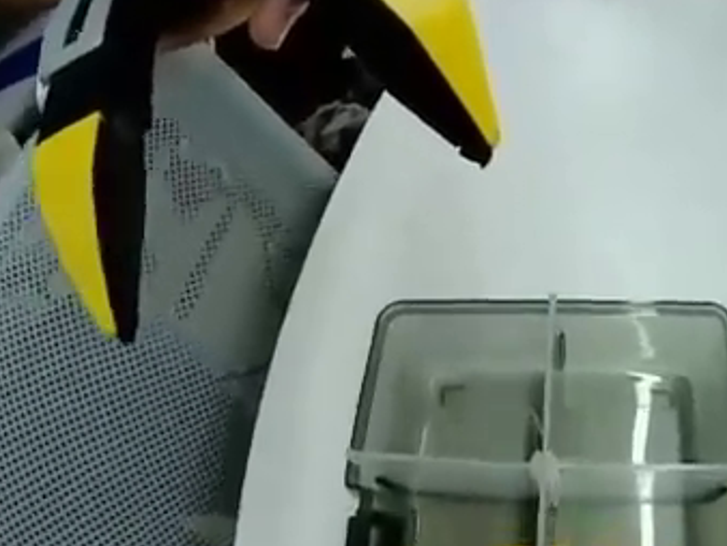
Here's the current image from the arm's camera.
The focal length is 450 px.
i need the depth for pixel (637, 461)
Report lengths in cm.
12.8 cm.
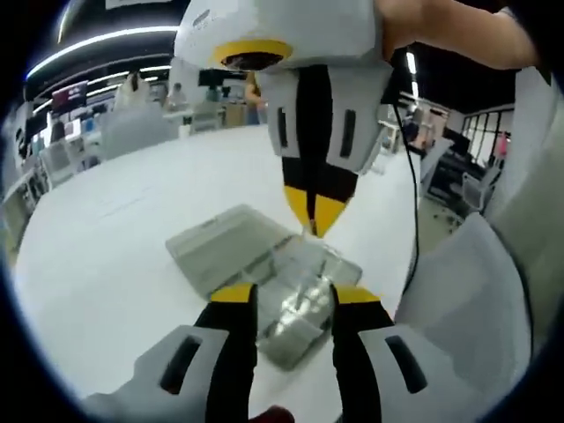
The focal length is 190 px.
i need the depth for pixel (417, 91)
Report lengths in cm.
336.8 cm.
